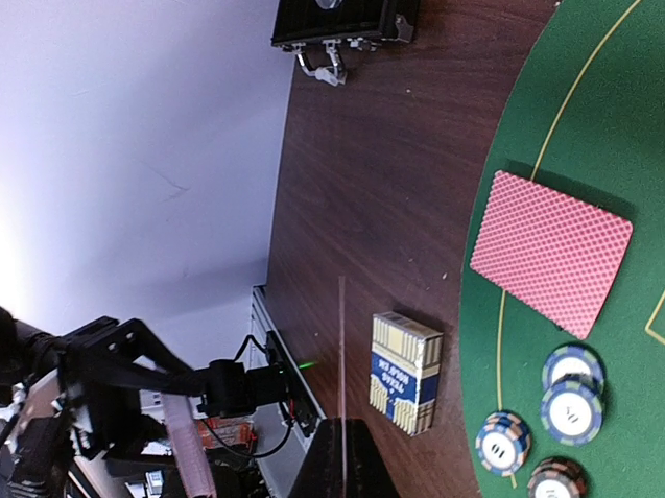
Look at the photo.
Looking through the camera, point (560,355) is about 16 cm away.
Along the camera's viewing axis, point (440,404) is 26 cm out.
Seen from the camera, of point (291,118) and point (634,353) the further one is point (291,118).
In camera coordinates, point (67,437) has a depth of 15 cm.
